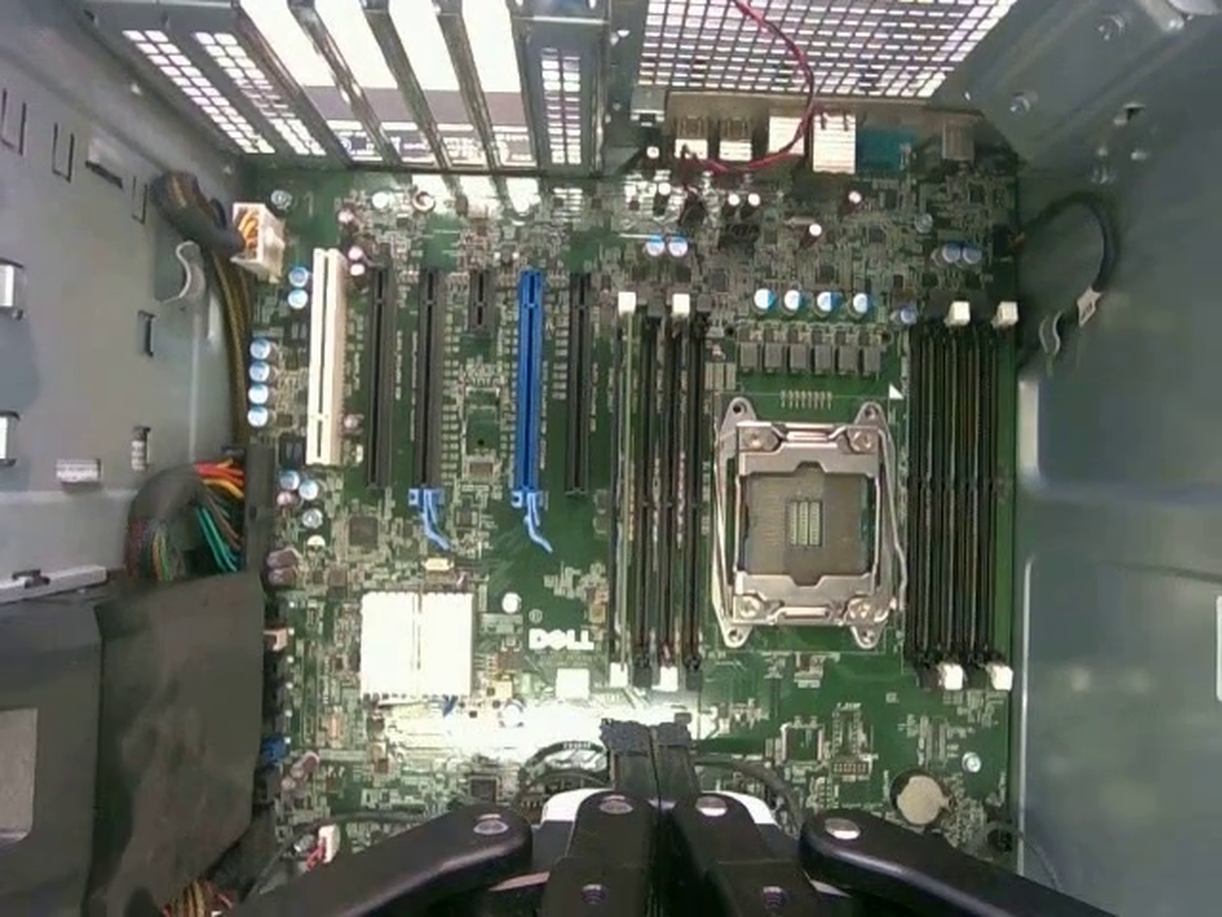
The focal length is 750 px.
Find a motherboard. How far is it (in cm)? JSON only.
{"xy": [642, 447], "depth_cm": 31.5}
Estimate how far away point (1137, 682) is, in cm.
24.9
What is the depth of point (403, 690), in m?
0.303
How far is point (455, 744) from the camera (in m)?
0.311
